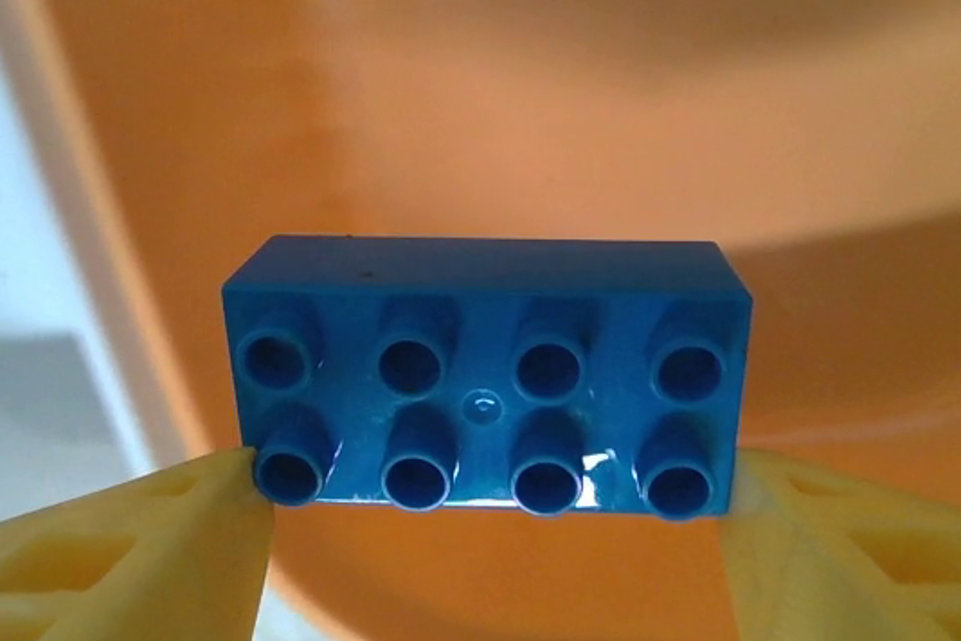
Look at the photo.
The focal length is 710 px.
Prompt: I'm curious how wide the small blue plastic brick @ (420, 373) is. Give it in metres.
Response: It's about 0.035 metres across.

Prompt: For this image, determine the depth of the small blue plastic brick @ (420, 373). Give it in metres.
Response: Somewhere near 0.086 metres.

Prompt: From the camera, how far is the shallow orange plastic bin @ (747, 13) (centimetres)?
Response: Depth: 13.4 centimetres.

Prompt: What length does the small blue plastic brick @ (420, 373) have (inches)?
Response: Roughly 2.4 inches at its longest.

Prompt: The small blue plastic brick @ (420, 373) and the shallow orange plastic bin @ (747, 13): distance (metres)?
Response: roughly 0.094 metres

